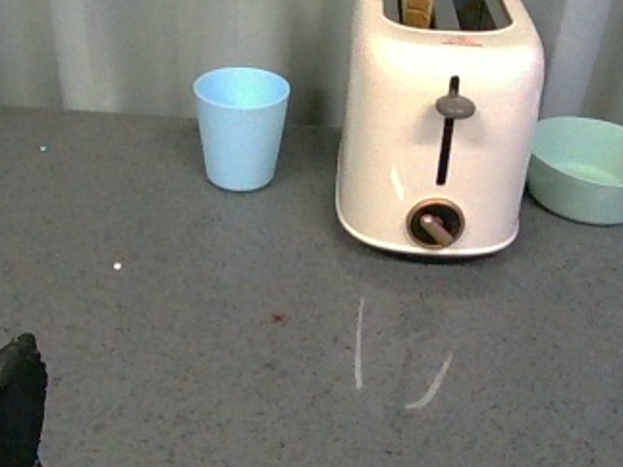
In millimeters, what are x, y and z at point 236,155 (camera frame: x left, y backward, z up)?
(61, -619, 63)

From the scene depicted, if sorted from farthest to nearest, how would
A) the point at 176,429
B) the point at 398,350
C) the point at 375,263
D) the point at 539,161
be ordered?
the point at 539,161, the point at 375,263, the point at 398,350, the point at 176,429

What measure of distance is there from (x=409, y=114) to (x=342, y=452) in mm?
213

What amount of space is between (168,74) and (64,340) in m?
0.364

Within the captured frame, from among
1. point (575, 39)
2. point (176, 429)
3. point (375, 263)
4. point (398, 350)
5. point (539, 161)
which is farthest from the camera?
point (575, 39)

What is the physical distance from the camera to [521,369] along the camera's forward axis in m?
0.484

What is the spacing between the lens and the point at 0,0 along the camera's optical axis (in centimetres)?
73.7

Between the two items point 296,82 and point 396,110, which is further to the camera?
point 296,82

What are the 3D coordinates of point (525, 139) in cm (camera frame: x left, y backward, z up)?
(-14.3, -51.6, 6.3)

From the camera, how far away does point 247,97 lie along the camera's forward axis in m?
0.660

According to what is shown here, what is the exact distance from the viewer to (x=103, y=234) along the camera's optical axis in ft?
1.923

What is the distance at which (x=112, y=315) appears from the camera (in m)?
0.507

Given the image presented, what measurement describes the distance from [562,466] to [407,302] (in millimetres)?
154

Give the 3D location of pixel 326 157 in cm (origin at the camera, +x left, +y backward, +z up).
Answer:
(-1.4, -71.7, 7.1)

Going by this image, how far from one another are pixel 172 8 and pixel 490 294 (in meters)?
0.407

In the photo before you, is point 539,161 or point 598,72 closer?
point 539,161

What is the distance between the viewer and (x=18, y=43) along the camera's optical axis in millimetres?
764

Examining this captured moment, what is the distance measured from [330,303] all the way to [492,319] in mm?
109

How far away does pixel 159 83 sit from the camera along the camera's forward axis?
2.533ft

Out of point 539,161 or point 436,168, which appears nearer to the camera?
point 436,168

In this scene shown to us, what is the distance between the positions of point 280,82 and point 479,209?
20.5 cm

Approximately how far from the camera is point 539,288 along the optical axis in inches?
21.95

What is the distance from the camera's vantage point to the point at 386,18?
51.9cm
